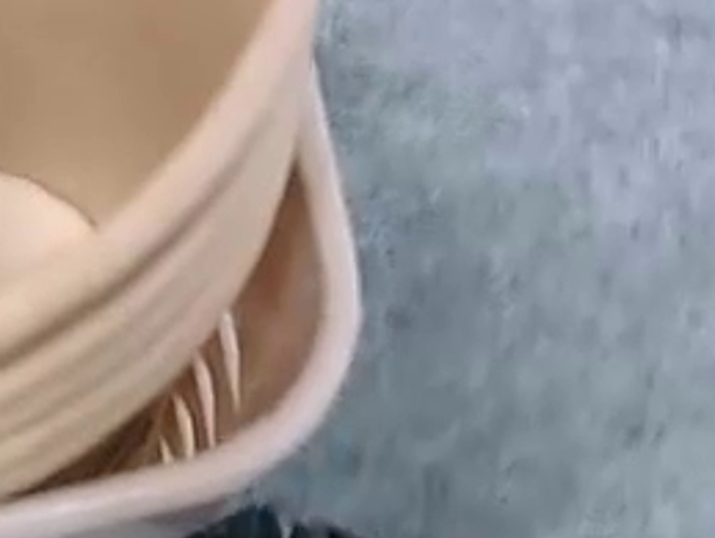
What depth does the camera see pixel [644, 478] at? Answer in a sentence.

The distance from the camera to pixel [644, 478] is 27.8 cm.

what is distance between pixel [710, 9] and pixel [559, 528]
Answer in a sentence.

Pixel [559, 528] lies at a distance from pixel [710, 9] of about 15.2 cm.

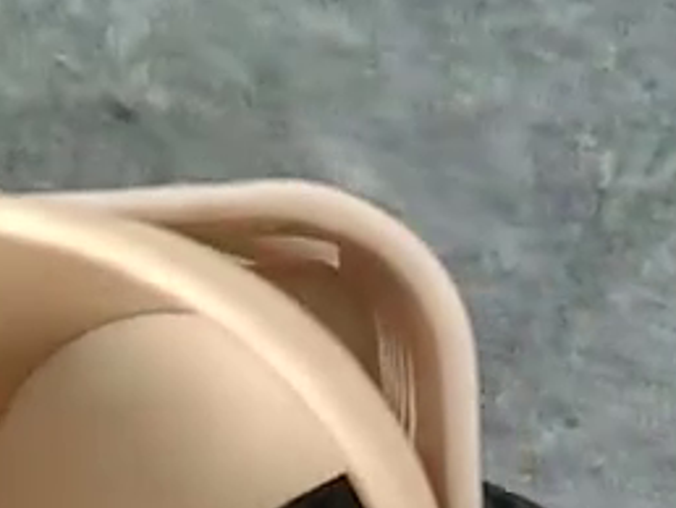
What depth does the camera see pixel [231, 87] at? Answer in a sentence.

The distance from the camera to pixel [231, 87] is 26.2 cm.

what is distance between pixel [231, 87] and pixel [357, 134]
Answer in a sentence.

Pixel [357, 134] lies at a distance from pixel [231, 87] of about 2.9 cm.

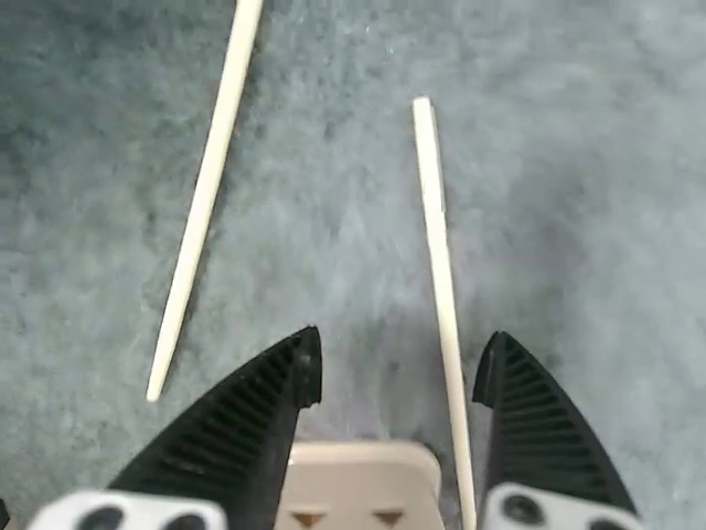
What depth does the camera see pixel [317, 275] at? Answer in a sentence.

The distance from the camera to pixel [317, 275] is 16.9 cm.

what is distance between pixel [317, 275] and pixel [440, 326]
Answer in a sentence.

Pixel [440, 326] lies at a distance from pixel [317, 275] of about 4.8 cm.

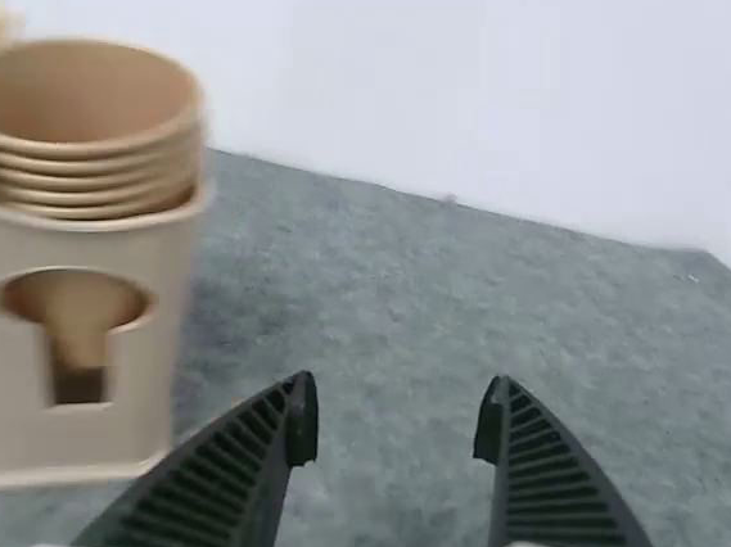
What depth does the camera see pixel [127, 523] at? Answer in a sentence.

The distance from the camera to pixel [127, 523] is 8.1 cm.

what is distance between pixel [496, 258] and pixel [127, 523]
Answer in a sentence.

Pixel [127, 523] lies at a distance from pixel [496, 258] of about 41.2 cm.

